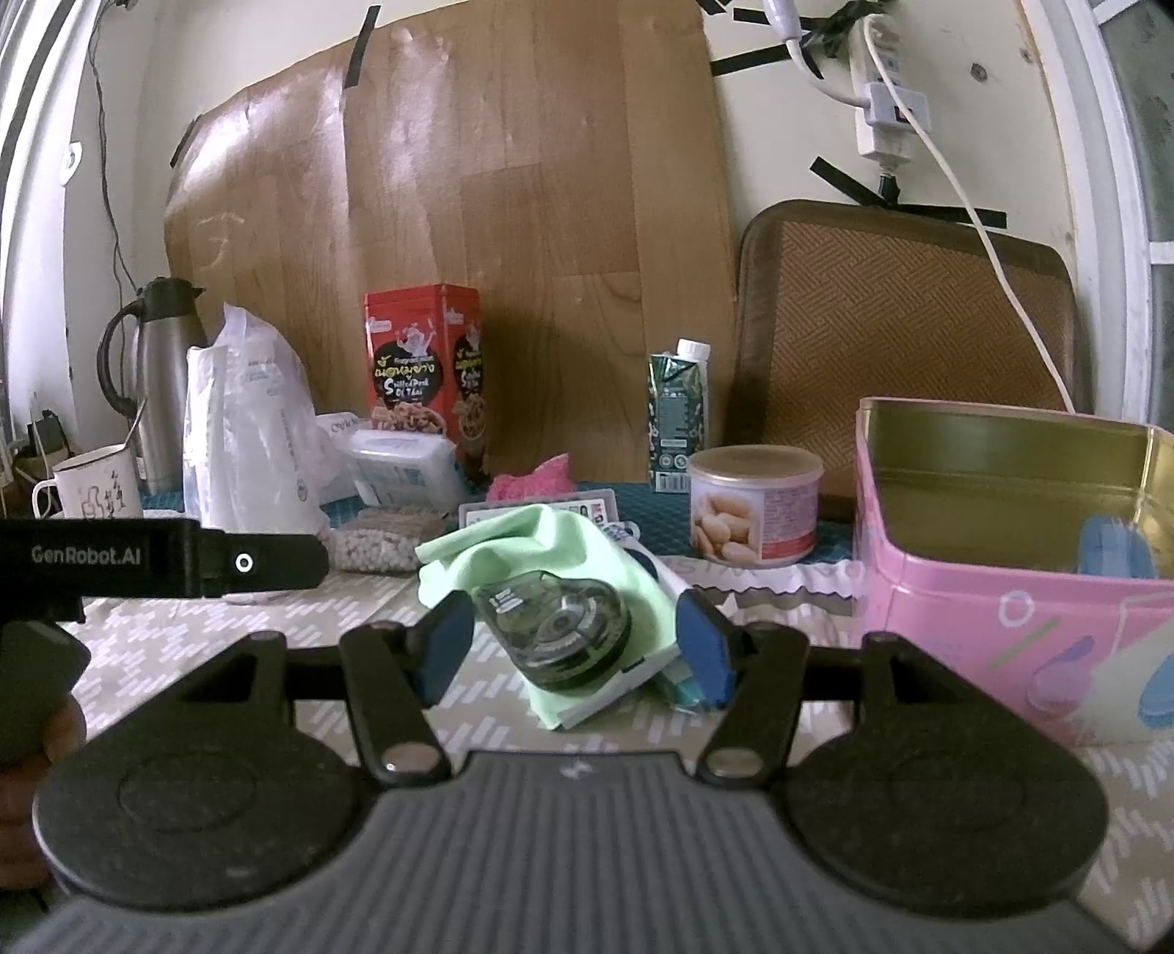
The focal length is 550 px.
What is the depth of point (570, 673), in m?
0.19
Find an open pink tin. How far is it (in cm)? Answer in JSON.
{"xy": [1013, 595], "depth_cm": 12.3}
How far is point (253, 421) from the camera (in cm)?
27.4
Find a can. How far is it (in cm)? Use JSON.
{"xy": [756, 507], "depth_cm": 29.1}
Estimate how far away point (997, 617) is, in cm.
12.6
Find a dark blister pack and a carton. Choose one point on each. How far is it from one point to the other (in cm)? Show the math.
Dark blister pack: pixel (558, 639), depth ≈ 19.5 cm
Carton: pixel (679, 419), depth ≈ 45.3 cm
Offset in the image plane ≈ 14.3 cm
Depth offset = 45.3 − 19.5 = 25.8 cm
Straight-line distance = √(offset in the image plane² + depth offset²) = √(14.3² + 25.8²) = 29.5 cm
